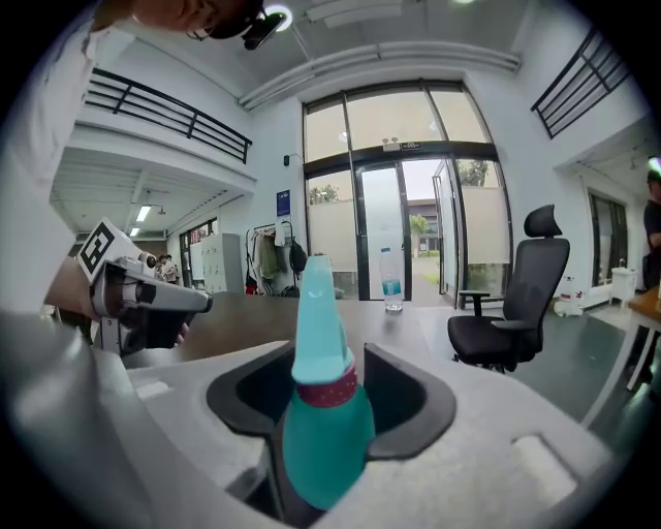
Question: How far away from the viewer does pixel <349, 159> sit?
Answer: 234.1cm

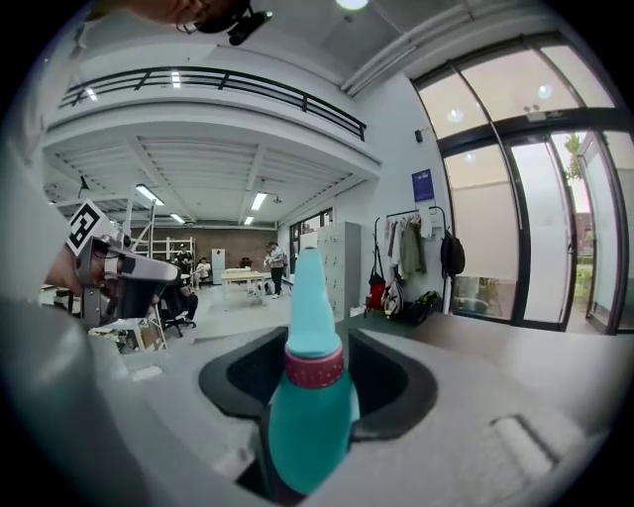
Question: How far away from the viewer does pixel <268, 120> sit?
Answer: 132.6cm

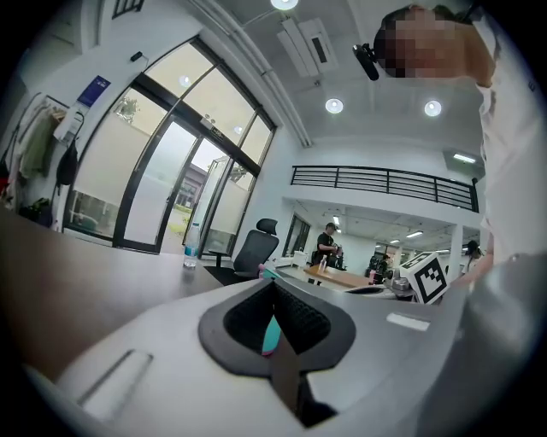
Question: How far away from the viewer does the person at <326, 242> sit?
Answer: 226.3cm

